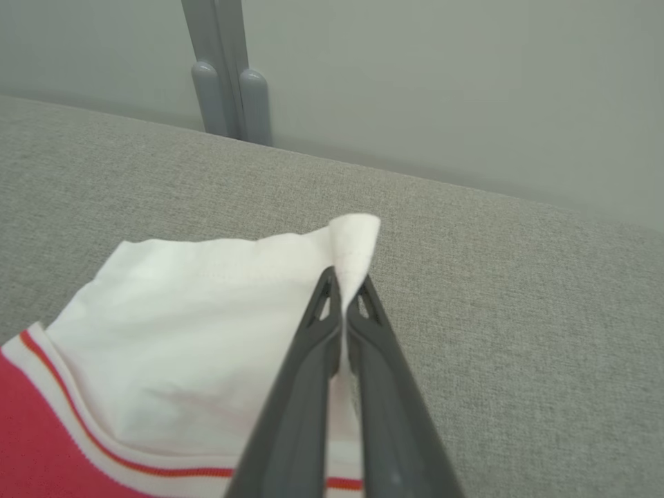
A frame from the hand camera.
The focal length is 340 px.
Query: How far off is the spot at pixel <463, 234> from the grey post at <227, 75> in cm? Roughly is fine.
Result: roughly 43cm
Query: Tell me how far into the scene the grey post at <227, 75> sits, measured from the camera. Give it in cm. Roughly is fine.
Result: roughly 49cm
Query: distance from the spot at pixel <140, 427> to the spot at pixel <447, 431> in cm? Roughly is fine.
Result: roughly 13cm
